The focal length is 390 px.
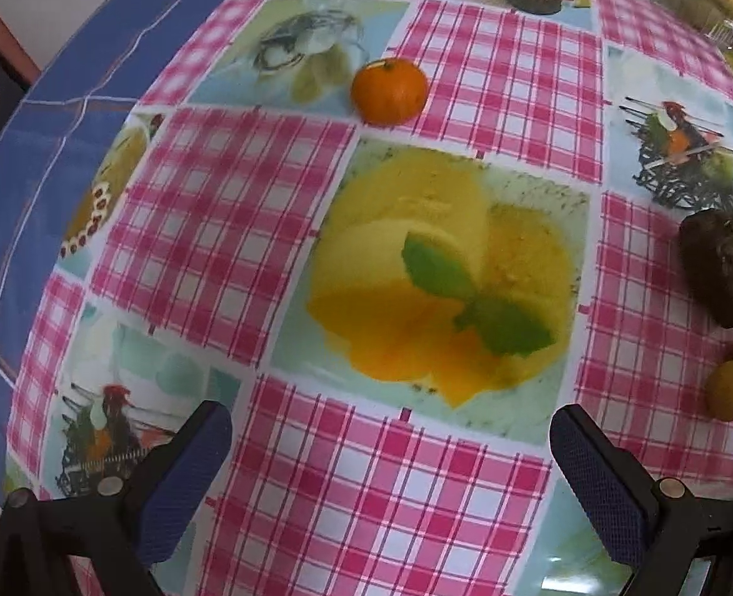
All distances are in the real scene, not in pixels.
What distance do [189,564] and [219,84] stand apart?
263 mm

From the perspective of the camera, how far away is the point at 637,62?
0.539 ft

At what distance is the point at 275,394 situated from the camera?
148 mm

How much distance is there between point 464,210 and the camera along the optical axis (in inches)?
6.20

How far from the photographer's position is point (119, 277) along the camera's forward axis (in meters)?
0.174

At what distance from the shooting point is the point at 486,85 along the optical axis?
17.4 cm

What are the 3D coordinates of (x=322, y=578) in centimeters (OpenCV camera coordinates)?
(-1.9, 11.1, 12.3)

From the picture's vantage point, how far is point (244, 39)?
212mm

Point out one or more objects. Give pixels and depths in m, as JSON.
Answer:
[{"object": "counter", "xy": [443, 507], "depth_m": 0.127}]

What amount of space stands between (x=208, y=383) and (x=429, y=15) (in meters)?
0.243

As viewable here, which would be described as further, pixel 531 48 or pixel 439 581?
pixel 531 48

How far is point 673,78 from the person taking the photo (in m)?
0.158

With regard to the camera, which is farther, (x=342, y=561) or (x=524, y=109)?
(x=524, y=109)

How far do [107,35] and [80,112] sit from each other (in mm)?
132

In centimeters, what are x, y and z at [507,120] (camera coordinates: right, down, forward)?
(6.9, -8.8, 16.7)

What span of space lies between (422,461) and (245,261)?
11.2cm

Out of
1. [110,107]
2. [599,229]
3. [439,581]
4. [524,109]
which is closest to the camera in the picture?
[439,581]

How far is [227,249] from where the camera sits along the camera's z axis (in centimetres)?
16.8
